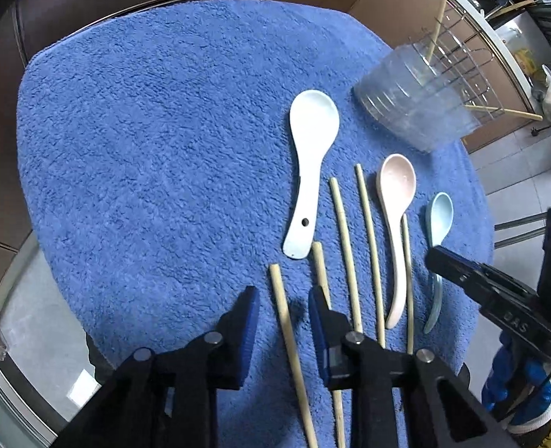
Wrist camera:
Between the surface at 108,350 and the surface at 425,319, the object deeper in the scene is the surface at 425,319.
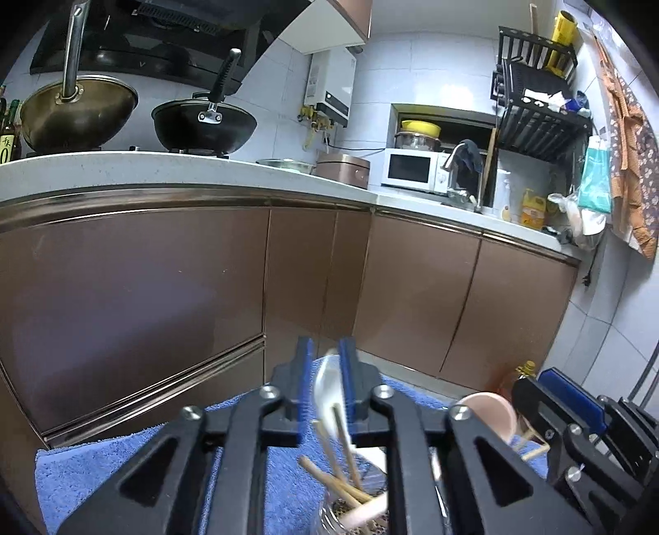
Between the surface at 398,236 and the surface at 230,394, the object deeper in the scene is the surface at 398,236.
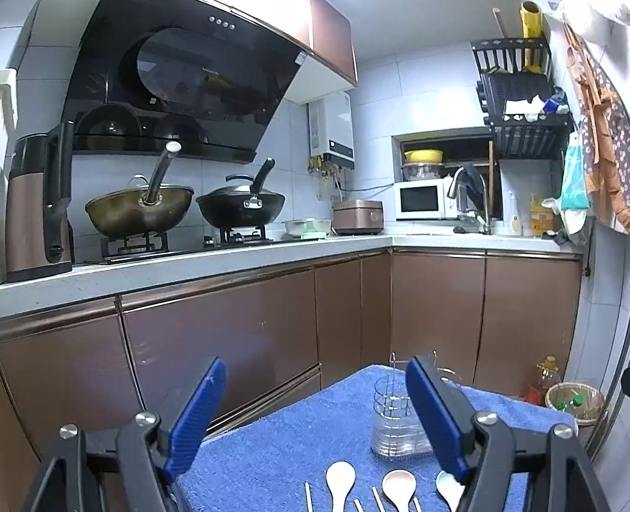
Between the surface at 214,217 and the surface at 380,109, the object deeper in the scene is the surface at 380,109.
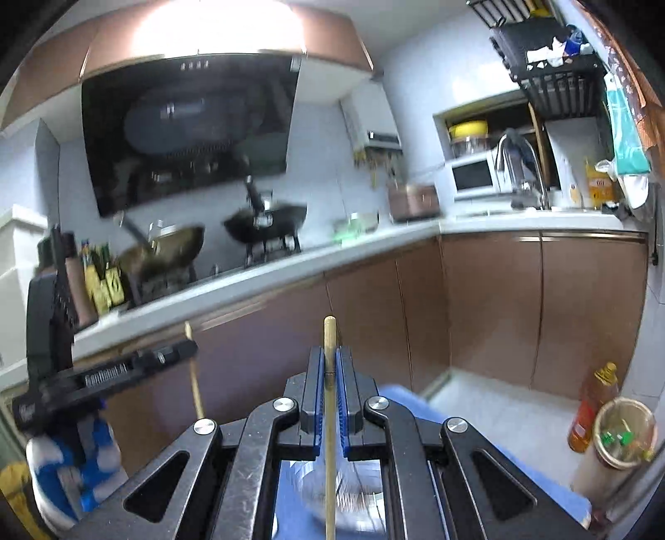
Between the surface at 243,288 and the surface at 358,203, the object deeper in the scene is the surface at 358,203.
